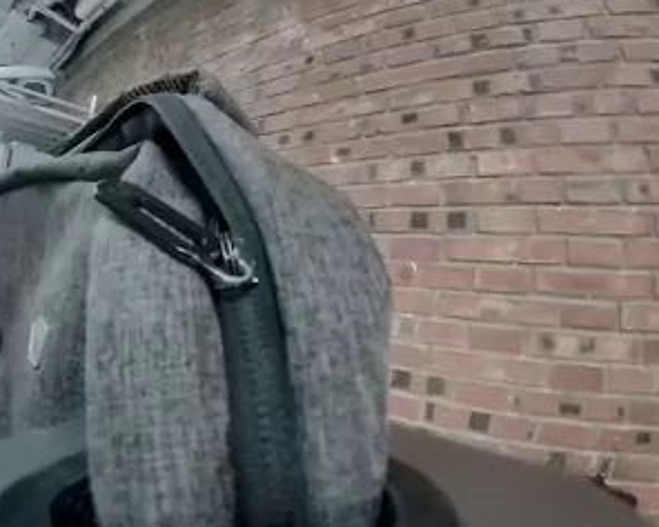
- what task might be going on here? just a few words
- possibly opening or closing a zipper
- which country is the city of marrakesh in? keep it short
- morocco
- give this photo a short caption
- close-up of a zipped bag indoors
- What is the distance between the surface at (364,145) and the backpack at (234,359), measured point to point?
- 32.9 inches
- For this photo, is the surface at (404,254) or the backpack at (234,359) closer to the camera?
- the backpack at (234,359)
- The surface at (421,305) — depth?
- 30.4 inches
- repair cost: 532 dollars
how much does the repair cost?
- the repair costs 532 dollars.
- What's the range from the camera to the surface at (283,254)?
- 3.0 inches
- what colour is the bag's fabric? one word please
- grey
